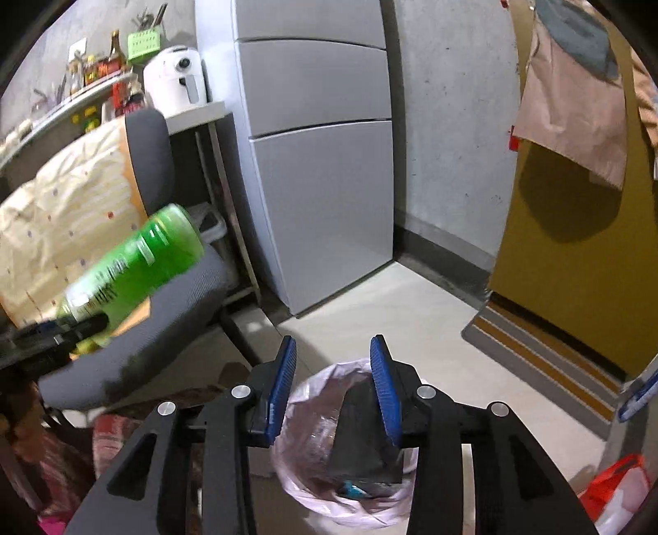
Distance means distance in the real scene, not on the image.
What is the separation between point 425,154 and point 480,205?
0.266m

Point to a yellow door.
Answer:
(575, 263)

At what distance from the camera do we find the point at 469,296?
0.885 meters

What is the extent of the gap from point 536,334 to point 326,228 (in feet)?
2.731

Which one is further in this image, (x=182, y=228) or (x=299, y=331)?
(x=299, y=331)

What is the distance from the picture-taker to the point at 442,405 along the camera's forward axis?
0.067m

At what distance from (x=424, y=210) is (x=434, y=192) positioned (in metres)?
0.094

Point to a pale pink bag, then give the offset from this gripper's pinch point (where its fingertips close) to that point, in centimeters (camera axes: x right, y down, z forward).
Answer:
(304, 485), offset (-3.9, 24.9, 13.8)

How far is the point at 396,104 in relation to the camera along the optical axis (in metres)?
0.763

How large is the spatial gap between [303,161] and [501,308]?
0.839 metres

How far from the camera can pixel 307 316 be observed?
0.903m

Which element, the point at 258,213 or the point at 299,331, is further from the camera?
the point at 299,331

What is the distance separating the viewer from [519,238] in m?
0.588

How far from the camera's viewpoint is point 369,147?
0.728 m

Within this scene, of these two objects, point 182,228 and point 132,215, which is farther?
point 132,215

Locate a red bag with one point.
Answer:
(614, 482)

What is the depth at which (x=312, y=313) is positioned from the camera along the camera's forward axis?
0.912 m

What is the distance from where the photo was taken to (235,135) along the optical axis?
603 mm

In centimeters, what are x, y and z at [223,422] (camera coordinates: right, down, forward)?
(-3.2, 4.1, 6.1)

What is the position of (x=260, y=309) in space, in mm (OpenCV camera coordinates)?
(-276, 111, 953)

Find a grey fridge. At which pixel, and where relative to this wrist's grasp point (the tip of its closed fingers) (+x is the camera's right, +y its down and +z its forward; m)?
(312, 164), offset (-0.052, -0.355, 0.517)
